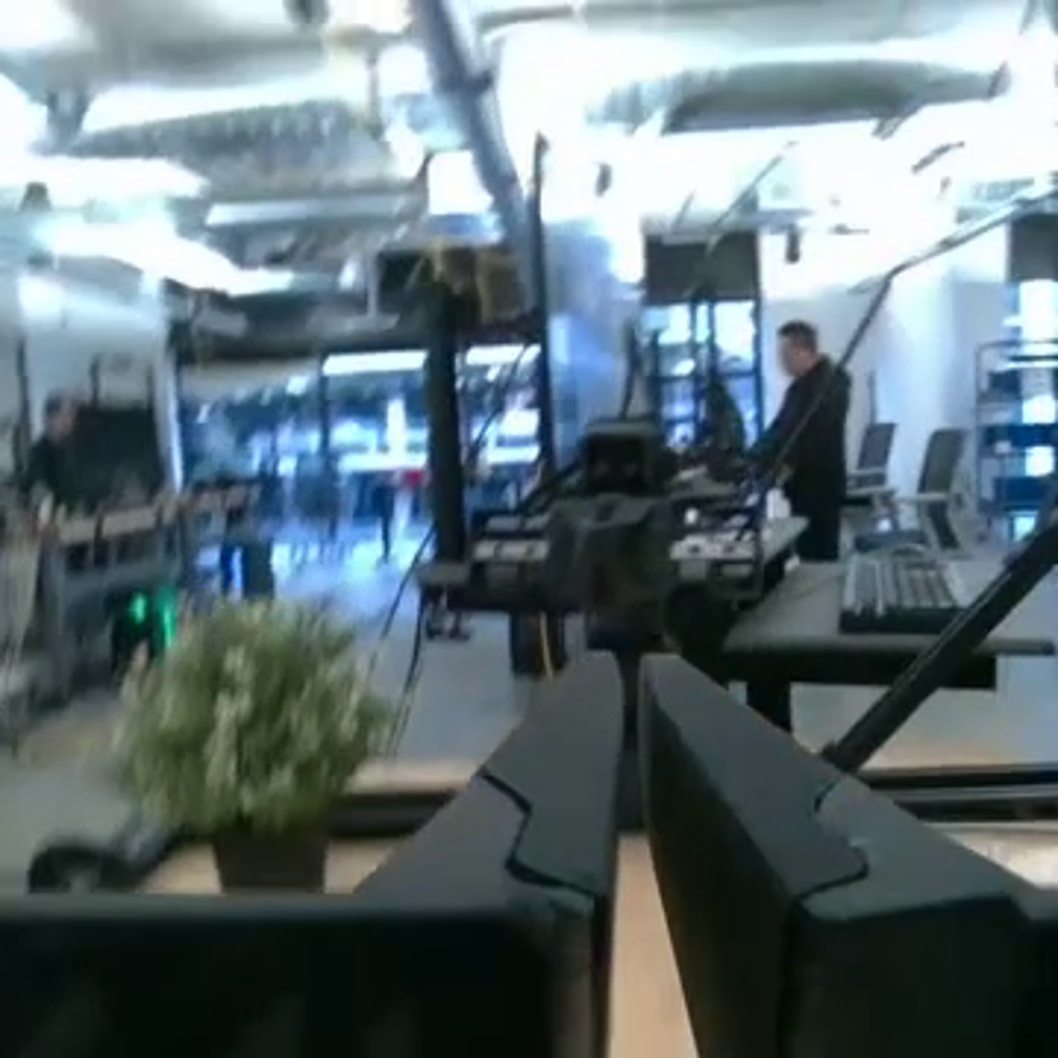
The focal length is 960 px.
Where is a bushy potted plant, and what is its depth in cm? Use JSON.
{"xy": [257, 715], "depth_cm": 56.2}
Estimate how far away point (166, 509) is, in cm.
462.1
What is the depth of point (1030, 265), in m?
4.370
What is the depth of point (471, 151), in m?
4.047
